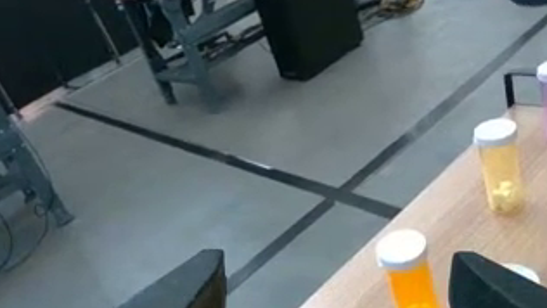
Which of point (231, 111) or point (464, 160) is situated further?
point (231, 111)

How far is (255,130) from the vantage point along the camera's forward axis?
9.846 ft

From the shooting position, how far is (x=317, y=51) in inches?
131.28

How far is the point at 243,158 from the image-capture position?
279.1 cm

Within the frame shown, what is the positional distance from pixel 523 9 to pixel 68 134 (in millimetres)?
3055

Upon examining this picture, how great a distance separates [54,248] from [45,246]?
0.072 metres

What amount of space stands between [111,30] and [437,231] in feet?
15.936

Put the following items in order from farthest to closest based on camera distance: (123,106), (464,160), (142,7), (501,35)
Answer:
(123,106)
(142,7)
(501,35)
(464,160)

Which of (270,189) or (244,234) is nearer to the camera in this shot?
(244,234)

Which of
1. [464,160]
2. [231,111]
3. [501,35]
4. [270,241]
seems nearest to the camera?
[464,160]

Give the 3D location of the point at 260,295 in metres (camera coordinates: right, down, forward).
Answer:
(-0.042, 0.476, 1.874)

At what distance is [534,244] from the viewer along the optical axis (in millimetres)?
335

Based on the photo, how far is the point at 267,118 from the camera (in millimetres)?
3080

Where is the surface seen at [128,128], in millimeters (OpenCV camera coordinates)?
(-928, -158, 3673)

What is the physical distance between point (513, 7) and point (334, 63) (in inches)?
42.65

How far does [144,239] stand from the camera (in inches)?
96.08

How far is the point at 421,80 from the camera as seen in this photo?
2.844m

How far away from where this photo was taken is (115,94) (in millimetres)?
4415

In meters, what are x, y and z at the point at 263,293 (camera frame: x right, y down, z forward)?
(-0.031, 0.471, 1.876)

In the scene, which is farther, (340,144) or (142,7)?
(142,7)

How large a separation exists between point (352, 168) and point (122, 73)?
304.9 centimetres

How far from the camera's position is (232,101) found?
3.467 metres

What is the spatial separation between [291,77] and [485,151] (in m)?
3.148
